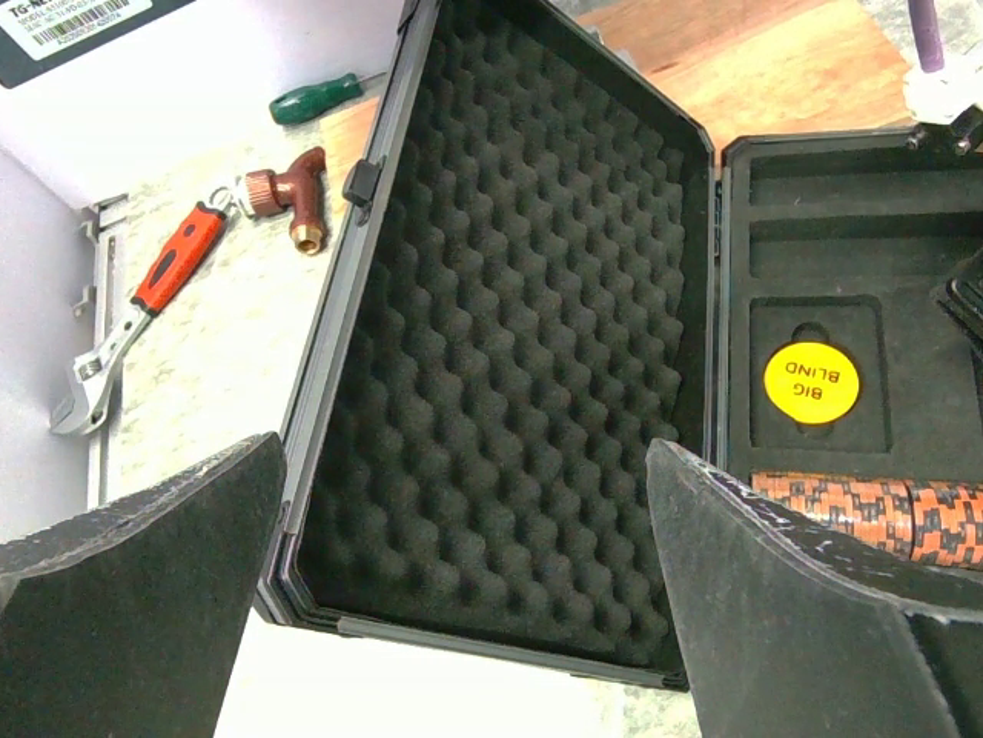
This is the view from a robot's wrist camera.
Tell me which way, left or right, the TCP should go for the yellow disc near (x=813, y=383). Right
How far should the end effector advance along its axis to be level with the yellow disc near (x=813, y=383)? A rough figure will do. 6 inches
